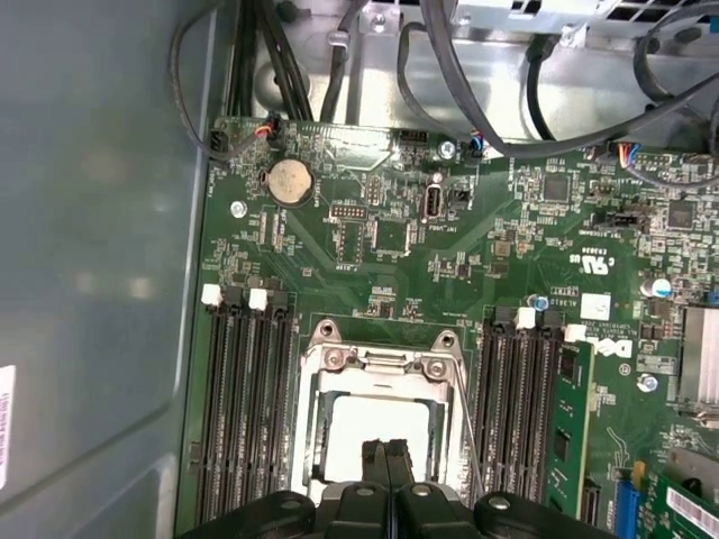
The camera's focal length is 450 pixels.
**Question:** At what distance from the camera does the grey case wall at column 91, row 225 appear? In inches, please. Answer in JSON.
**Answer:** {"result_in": 5.1}

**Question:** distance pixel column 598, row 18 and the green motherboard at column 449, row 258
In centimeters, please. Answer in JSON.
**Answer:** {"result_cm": 13.5}

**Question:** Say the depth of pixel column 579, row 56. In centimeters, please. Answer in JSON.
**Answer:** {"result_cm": 21.9}

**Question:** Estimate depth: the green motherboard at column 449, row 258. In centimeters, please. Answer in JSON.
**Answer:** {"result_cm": 20.6}

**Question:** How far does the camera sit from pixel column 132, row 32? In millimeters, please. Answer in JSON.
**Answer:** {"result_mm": 141}

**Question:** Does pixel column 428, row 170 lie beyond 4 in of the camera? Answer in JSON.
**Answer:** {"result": true}

